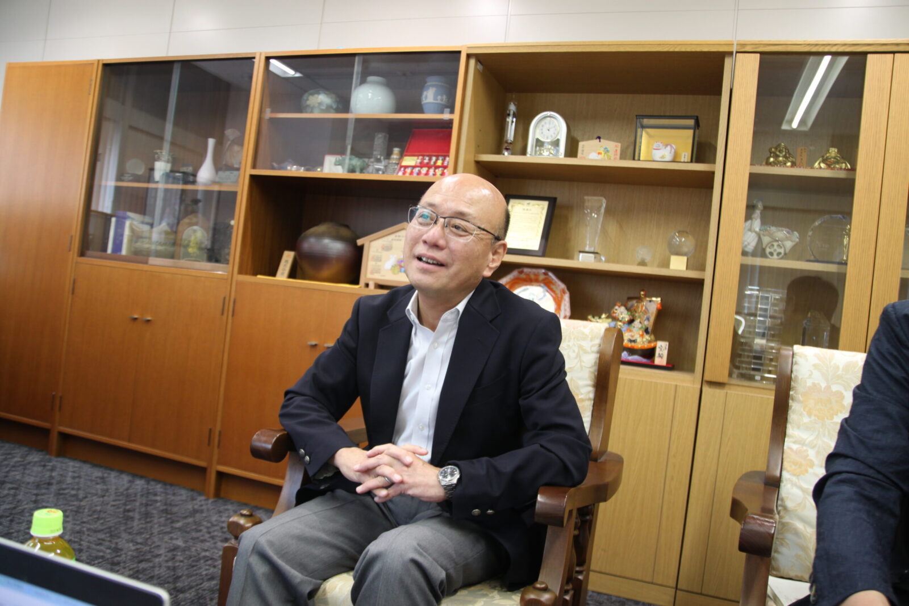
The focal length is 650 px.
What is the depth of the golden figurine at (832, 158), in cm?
230.7
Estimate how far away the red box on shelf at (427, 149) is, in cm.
281.8
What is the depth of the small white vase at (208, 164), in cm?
318.0
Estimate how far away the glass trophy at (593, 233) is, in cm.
281.4
